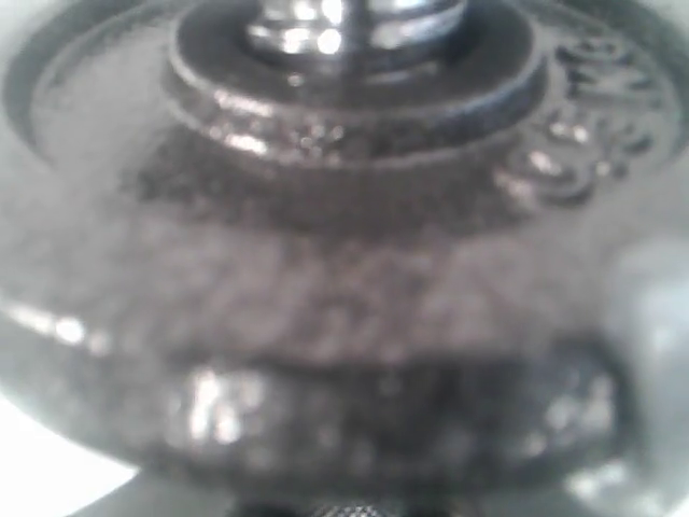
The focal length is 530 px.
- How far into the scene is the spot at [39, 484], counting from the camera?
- 19.0 cm.
